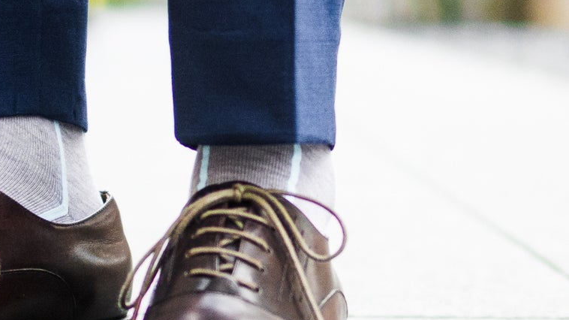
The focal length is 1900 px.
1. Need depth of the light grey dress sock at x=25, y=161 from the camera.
107.7 cm
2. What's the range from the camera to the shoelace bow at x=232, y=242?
97.2 cm
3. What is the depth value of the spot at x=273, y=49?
97.3 cm
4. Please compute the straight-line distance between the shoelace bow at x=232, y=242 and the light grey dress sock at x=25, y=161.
15.5 cm
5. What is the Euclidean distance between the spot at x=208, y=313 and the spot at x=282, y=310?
4.5 cm
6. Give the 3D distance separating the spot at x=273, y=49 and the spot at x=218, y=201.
8.3 cm
